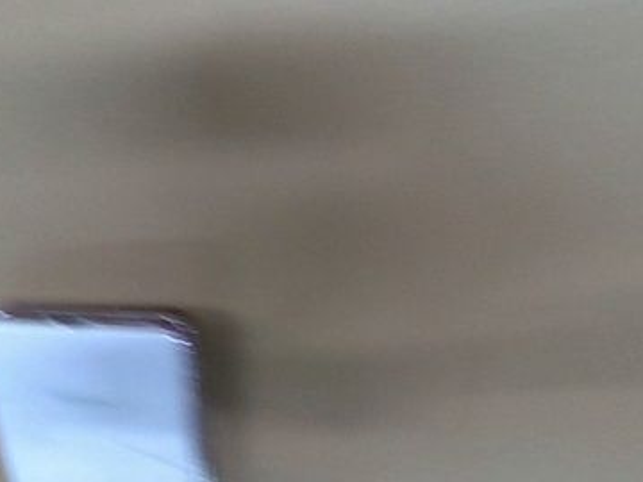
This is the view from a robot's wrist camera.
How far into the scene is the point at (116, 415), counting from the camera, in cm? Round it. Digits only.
24
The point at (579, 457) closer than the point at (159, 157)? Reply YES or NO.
NO
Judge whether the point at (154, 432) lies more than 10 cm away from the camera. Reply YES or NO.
YES
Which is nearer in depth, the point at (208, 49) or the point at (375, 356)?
point at (208, 49)
